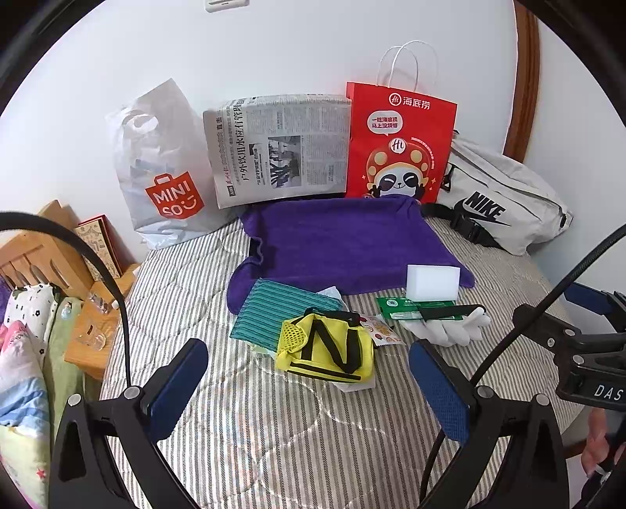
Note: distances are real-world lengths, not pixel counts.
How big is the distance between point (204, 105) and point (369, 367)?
0.551 meters

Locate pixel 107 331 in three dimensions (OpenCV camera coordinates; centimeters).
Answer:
(-55.6, 16.2, 47.2)

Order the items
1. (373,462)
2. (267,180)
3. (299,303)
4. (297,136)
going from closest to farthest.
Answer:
(373,462), (299,303), (297,136), (267,180)

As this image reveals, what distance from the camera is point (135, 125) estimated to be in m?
0.227

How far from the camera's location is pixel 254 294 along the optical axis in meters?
0.298

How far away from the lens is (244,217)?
44.8cm

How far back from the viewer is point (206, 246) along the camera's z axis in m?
0.437

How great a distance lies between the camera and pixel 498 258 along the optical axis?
0.416m

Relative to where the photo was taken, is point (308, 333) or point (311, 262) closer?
point (308, 333)

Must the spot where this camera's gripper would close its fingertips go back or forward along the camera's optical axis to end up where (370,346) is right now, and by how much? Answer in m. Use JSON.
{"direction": "forward", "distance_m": 0.120}

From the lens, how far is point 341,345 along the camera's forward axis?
25.9 centimetres

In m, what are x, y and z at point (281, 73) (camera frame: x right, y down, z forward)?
(-0.056, -0.398, 0.358)

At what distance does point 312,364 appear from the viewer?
232 millimetres

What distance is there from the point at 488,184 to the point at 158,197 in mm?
665

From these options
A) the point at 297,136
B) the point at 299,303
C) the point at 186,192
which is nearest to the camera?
the point at 299,303

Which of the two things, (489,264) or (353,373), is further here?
(489,264)

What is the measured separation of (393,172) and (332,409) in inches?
17.54

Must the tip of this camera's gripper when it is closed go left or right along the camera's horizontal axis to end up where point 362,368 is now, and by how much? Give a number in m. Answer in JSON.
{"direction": "right", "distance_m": 0.056}

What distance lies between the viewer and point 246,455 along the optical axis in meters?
0.198

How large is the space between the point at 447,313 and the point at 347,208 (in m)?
0.289

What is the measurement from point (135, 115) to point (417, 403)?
1.738 ft

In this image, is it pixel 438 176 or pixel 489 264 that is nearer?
pixel 489 264

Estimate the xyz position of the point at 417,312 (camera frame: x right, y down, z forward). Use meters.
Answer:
(0.150, 0.056, 0.309)

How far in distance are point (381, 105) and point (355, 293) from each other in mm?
345

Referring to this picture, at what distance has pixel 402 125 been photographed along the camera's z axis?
38.4 centimetres

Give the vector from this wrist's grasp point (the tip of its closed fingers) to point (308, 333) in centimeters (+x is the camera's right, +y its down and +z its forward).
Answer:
(0.0, 2.8, 11.4)

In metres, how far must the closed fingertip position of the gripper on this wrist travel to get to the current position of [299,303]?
0.160
